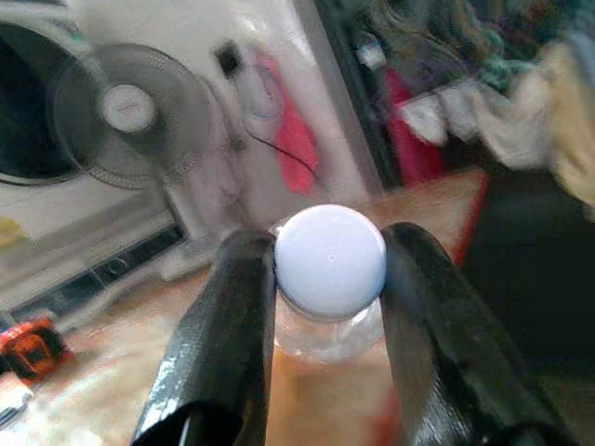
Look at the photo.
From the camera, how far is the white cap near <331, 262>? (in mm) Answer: 88 mm.
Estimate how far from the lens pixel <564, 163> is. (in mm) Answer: 590 mm.
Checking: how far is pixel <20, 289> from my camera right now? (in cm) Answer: 98.2 cm.
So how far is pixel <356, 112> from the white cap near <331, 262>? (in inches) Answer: 38.8 in.
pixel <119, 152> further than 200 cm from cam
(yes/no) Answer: No.
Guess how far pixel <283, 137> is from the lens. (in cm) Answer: 103.2 cm.
